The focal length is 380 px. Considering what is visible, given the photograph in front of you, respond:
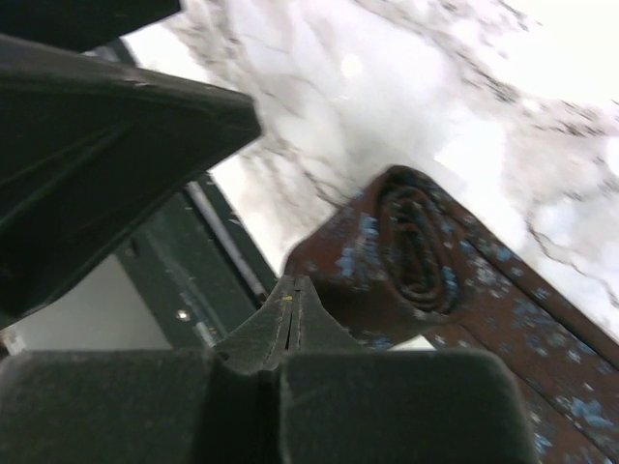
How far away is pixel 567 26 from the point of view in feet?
0.469

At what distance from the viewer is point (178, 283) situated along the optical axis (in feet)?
1.063

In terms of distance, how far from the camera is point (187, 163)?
0.101m

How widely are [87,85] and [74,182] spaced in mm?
24

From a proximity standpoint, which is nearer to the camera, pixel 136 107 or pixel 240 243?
pixel 136 107

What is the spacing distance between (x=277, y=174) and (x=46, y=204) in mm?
158

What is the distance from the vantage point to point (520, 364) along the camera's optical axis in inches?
6.90

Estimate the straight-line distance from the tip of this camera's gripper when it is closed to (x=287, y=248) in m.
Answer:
0.101

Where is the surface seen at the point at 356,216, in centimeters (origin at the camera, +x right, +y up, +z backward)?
(1.8, 0.7, -15.2)

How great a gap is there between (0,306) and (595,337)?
0.208 metres

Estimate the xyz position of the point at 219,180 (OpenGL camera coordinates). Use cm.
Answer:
(-6.5, 3.8, -26.7)

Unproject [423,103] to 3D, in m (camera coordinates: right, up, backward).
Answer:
(0.053, 0.062, -0.179)

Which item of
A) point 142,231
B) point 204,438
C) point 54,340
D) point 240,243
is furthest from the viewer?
point 54,340

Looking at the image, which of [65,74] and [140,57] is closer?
[65,74]

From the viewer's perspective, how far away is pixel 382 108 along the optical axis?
0.624 ft

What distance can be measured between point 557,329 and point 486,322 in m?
0.029

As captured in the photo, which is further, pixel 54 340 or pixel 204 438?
pixel 54 340

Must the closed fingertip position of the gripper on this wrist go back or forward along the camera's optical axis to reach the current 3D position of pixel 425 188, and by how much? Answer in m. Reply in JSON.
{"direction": "forward", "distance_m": 0.030}

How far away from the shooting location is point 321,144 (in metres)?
0.215

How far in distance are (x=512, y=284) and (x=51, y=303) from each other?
17.1 centimetres

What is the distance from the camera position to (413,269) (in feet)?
0.518

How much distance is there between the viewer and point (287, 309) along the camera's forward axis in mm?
105

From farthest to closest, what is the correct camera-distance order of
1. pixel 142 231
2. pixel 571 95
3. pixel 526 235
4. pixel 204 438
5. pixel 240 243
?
pixel 142 231 > pixel 240 243 > pixel 526 235 > pixel 571 95 > pixel 204 438

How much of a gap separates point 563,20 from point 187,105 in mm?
145

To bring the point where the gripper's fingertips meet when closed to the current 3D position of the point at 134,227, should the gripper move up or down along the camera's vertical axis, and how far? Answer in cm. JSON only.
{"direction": "up", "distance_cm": 2.1}

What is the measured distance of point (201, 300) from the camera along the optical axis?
0.314 metres

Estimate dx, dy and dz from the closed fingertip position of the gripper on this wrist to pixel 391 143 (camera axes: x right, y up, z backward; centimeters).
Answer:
(4.6, 6.5, -4.3)
